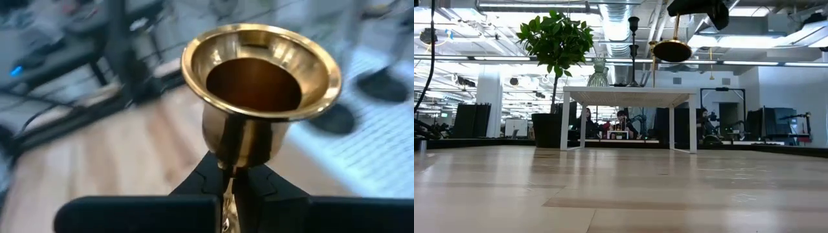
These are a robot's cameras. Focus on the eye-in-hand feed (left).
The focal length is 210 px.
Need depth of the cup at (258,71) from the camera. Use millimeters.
84 mm

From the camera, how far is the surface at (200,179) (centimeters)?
6.8 cm

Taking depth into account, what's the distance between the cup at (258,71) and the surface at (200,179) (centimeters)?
4.7 cm

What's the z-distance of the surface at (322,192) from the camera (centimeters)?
35.4 cm

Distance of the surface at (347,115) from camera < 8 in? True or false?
False

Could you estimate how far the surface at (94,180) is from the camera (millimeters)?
456 mm

